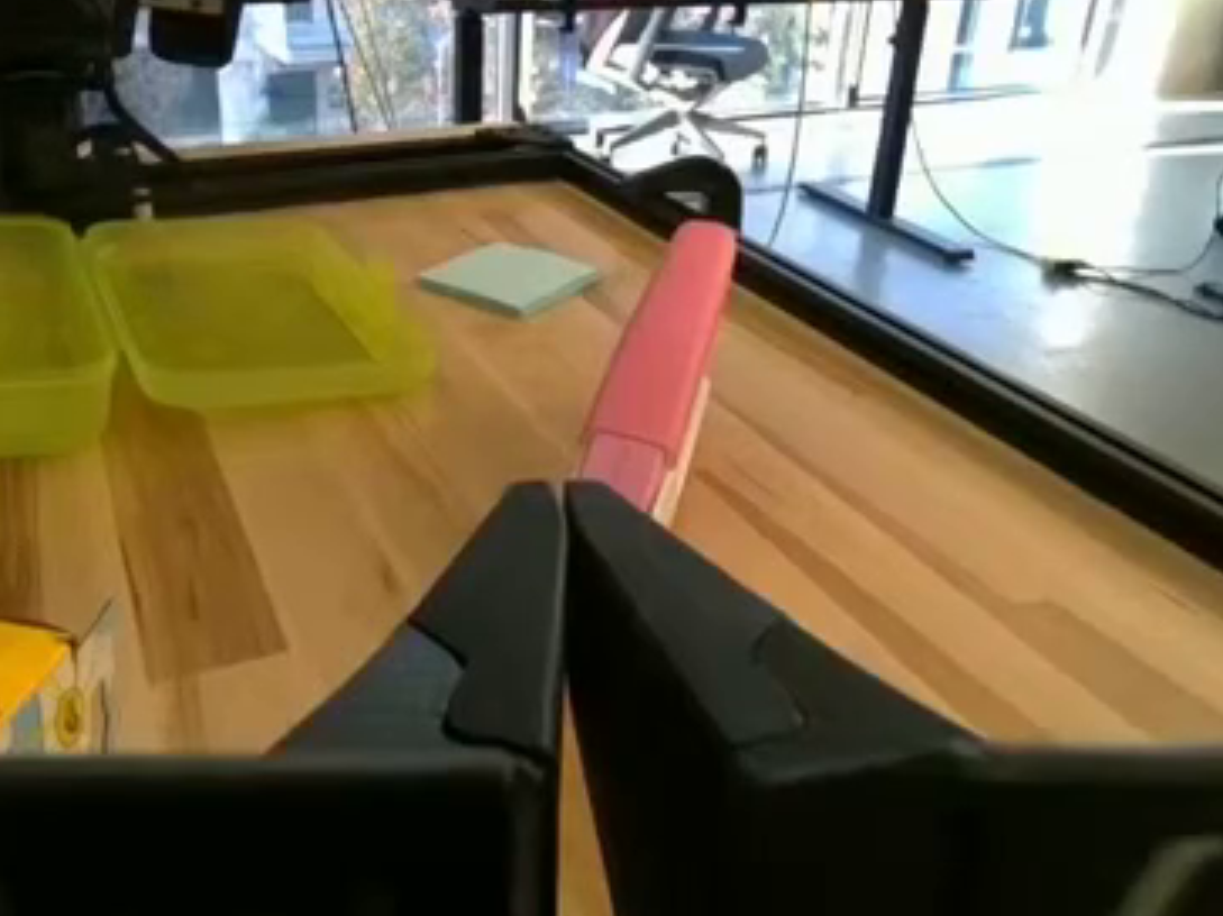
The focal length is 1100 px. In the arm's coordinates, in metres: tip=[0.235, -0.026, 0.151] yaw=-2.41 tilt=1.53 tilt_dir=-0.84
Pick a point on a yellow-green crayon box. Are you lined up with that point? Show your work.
Yellow-green crayon box: at (1, 692)
Going straight down, the gripper lands: below the picture
Gap right in the picture ≈ -0.104 m
Gap up in the picture ≈ 0.084 m
Picture right, in the arm's axes = (cos(yaw), sin(yaw)) = (cos(-2.41), sin(-2.41)) = (-0.744, -0.668)
Picture up, in the arm's axes = (-sin(yaw), cos(yaw)) = (0.668, -0.744)
Move = gap right × picture right + gap up × picture up = -0.104 × (-0.744, -0.668) + 0.084 × (0.668, -0.744) = (0.133, 0.007) m
Target = tip + move = (0.235, -0.026) + (0.133, 0.007) = (0.368, -0.019) m
Length of the move = √(0.133² + 0.007²) = 0.133 m
Lined up (within 0.02 m)? 0.133 ≥ 0.02, so no
